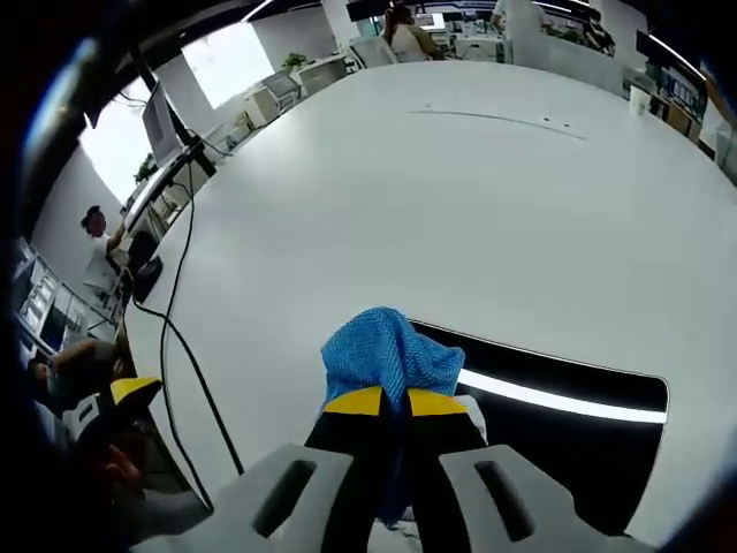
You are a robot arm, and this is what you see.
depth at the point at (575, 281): 5.3 in
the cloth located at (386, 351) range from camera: 4.3 in
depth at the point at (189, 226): 14.1 in
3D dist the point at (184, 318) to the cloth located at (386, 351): 10.4 in
